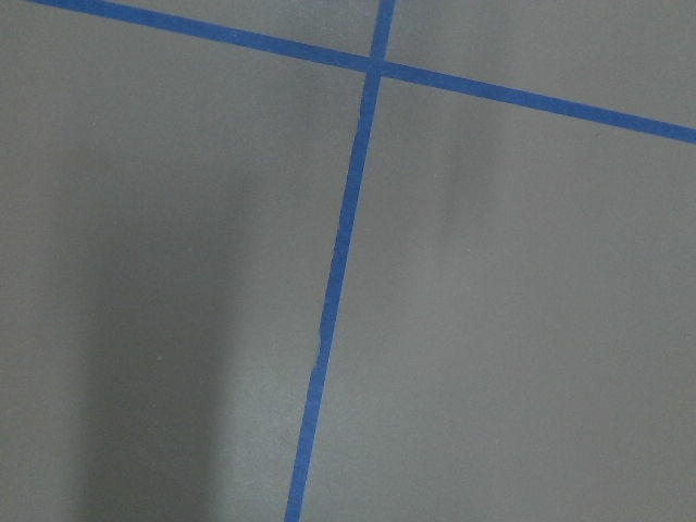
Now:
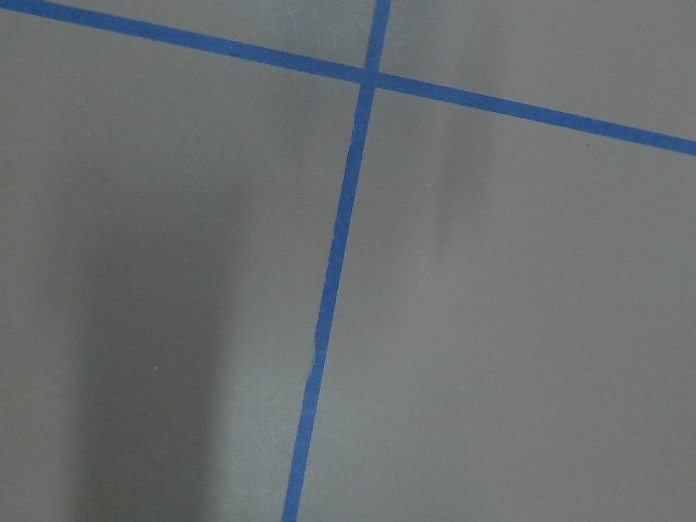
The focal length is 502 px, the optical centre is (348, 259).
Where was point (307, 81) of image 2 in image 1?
[312, 70]
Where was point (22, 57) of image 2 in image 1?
[26, 45]
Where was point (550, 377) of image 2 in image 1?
[556, 370]
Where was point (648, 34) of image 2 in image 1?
[658, 23]
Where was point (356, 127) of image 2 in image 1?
[361, 117]
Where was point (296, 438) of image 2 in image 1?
[301, 429]
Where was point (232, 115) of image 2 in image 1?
[237, 105]
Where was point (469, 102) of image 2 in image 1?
[476, 92]
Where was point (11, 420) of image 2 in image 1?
[16, 410]
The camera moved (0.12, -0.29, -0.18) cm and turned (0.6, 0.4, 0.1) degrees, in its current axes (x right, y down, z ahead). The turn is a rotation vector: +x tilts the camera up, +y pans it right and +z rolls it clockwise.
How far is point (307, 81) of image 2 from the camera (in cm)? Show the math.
Match in image 1: (312, 70)
Lens distortion: small
Corrected for the turn = (312, 70) rotated by (-0.6, -0.4, -0.1) degrees = (308, 76)
Parallax in y = 76 − 81 = -5 px, too small to triangulate
Depth ≈ 33.5 cm
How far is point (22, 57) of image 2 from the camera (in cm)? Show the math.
Match in image 1: (26, 45)
Lens distortion: small
Corrected for the turn = (26, 45) rotated by (-0.6, -0.4, -0.1) degrees = (22, 51)
Parallax in y = 51 − 57 = -6 px, too small to triangulate
Depth ≈ 31.6 cm
